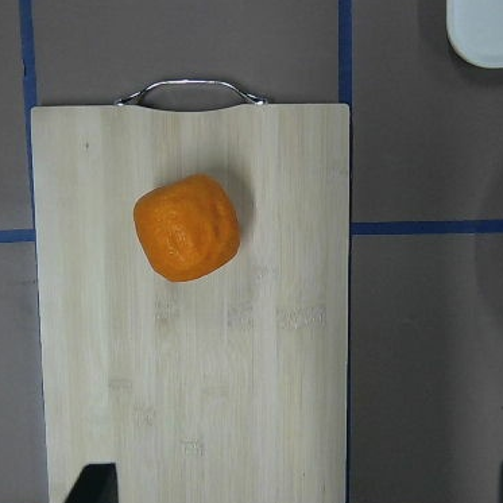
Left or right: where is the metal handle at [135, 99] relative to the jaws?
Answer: left
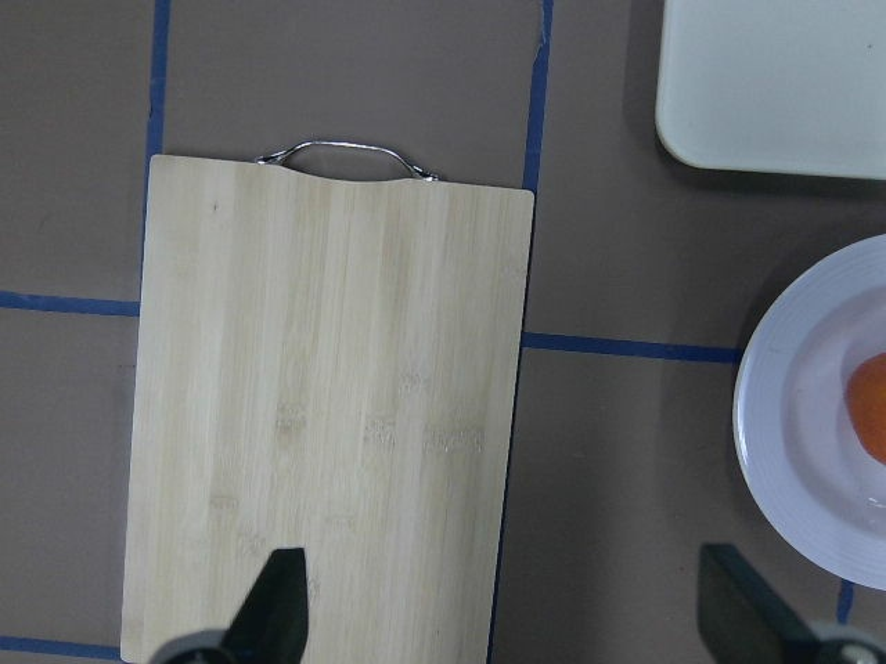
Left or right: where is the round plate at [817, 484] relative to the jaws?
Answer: right
